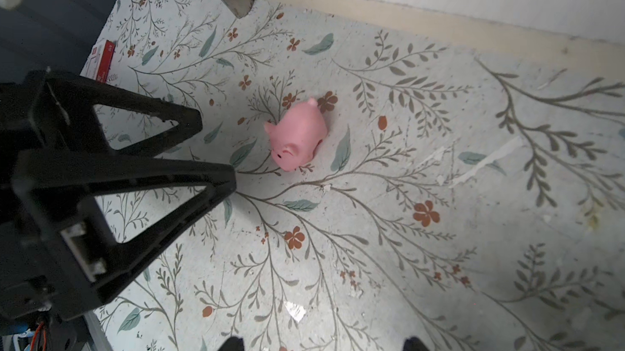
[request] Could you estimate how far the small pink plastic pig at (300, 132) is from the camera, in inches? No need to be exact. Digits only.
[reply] 7
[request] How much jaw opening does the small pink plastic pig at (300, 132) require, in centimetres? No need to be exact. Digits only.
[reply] 4
